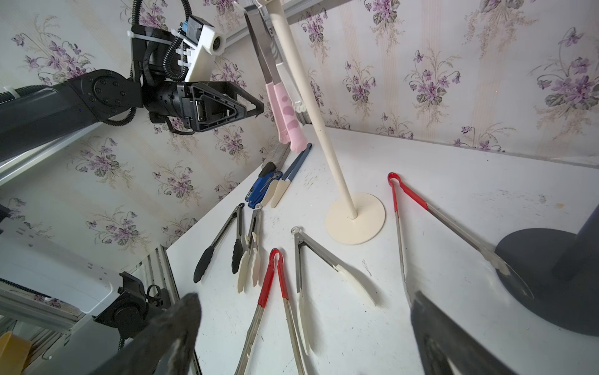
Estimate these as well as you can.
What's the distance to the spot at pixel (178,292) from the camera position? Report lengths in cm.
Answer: approximately 55.3 centimetres
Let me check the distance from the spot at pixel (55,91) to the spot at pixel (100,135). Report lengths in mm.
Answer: approximately 367 millimetres
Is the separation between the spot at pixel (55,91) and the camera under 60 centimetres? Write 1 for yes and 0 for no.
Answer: 1
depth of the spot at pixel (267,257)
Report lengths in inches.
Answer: approximately 20.3 inches
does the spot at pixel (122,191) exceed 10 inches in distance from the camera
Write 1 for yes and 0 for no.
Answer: 1
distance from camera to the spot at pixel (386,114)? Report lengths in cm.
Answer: approximately 65.9 centimetres
